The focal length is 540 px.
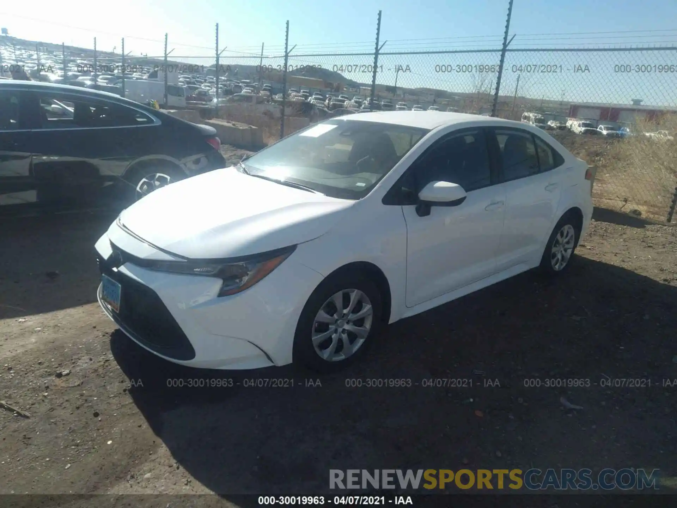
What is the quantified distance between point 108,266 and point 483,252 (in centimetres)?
271

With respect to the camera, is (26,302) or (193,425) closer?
(193,425)

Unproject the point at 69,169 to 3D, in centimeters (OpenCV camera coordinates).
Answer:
(-282, -88, 563)

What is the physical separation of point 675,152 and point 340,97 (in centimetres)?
2666

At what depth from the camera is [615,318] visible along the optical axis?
4582 millimetres

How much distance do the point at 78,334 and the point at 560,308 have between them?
3.87m

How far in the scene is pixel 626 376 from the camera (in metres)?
3.71

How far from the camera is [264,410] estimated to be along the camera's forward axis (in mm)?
3076

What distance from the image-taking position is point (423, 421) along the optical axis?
3.06 metres

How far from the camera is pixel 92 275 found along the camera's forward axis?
487 cm

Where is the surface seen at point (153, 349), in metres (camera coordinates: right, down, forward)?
(-1.06, 0.55, 3.08)

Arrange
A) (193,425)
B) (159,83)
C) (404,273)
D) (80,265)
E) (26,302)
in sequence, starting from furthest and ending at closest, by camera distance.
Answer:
1. (159,83)
2. (80,265)
3. (26,302)
4. (404,273)
5. (193,425)

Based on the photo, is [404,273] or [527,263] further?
[527,263]

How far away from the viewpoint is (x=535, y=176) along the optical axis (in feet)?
15.5

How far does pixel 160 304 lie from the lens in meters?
2.95

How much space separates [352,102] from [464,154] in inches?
1146

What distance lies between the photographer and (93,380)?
3277 mm

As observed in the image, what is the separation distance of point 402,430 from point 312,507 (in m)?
0.72

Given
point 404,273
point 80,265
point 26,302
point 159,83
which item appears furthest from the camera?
point 159,83

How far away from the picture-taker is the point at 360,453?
2.78 meters

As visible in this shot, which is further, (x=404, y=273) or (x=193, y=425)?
(x=404, y=273)

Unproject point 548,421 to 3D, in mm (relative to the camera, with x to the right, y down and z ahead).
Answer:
(1223, 976, 3141)

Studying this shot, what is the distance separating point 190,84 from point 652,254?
40806mm
